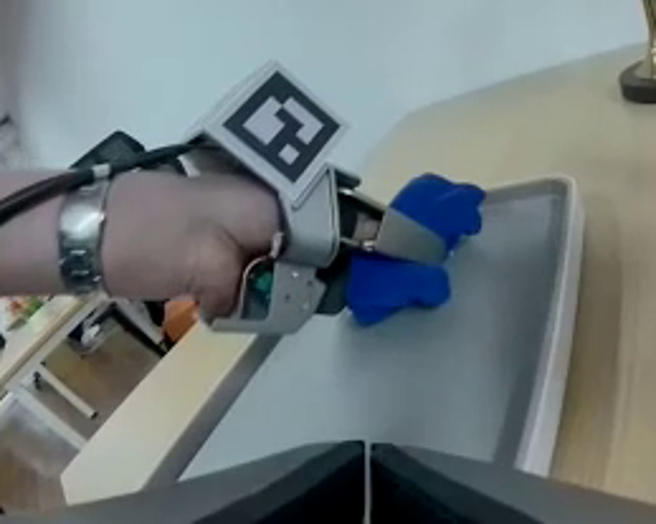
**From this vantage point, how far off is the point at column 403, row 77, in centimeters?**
About 86.2 centimeters.

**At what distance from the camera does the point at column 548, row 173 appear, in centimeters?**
35.9 centimeters.

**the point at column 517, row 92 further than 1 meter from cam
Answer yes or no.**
no

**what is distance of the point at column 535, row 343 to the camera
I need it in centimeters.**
The point at column 535, row 343 sits about 20.2 centimeters away.

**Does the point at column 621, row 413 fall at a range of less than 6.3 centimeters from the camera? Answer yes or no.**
no

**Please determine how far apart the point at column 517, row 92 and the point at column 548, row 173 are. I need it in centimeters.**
roughly 36.0 centimeters

